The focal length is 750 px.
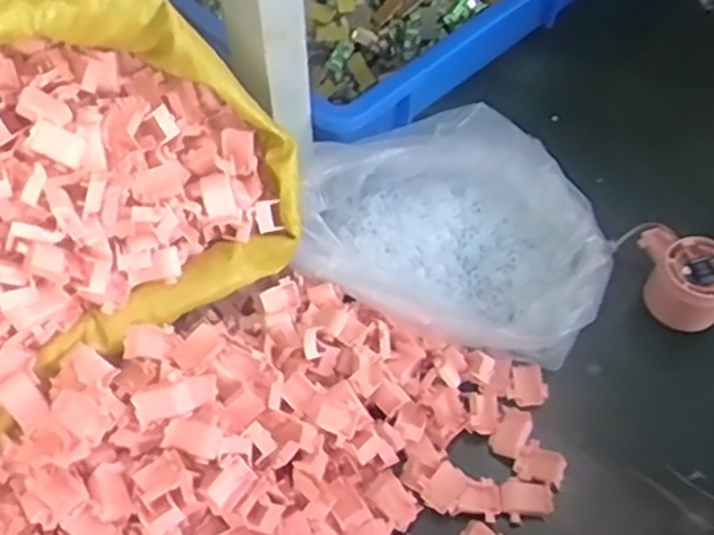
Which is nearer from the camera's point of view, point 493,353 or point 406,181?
point 493,353

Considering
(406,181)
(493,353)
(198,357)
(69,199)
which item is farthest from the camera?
(406,181)

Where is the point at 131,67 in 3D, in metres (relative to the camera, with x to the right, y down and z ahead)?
(-0.148, -0.131, 0.495)

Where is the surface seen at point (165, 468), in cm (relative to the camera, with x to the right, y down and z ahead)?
(-11.2, 11.8, 44.2)

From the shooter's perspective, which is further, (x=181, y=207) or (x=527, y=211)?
(x=527, y=211)

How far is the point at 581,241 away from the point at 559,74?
1.845 ft

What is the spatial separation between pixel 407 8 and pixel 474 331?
31.5 centimetres

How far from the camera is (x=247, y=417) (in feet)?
1.556

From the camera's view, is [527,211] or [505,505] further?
[527,211]

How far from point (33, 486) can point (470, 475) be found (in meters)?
0.280

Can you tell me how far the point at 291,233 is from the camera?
0.505 meters

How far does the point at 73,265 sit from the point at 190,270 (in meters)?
0.072

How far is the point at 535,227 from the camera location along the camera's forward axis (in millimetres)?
609

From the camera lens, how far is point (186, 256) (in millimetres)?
484

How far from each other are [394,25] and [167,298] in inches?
13.81

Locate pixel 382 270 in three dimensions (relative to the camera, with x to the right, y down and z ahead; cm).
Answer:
(1.9, 0.2, 56.1)

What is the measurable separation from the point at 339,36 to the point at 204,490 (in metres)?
0.427

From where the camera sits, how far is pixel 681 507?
1.659 ft

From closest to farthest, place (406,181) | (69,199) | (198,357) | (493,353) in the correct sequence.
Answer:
1. (69,199)
2. (198,357)
3. (493,353)
4. (406,181)

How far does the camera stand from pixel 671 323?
1.911 ft

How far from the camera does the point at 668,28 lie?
0.894 m

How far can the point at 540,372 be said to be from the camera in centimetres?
55.3

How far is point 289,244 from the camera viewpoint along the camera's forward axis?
0.506 meters
